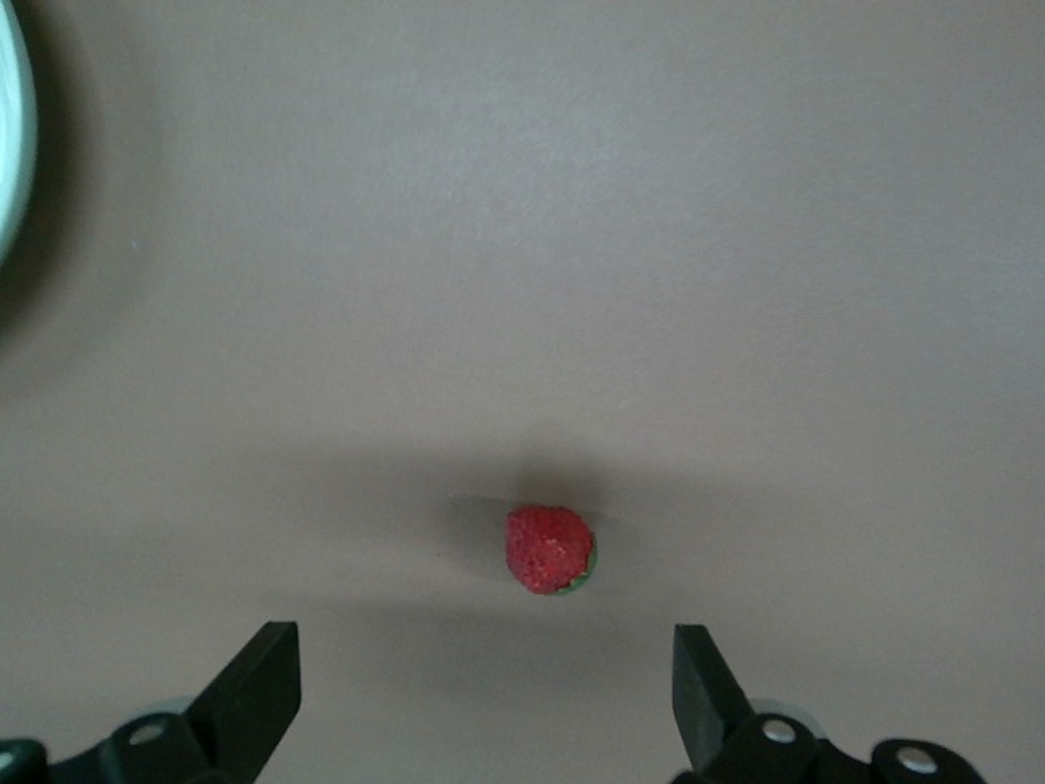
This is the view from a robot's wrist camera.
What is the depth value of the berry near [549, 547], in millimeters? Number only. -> 211
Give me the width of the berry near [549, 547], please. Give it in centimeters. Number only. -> 3.2
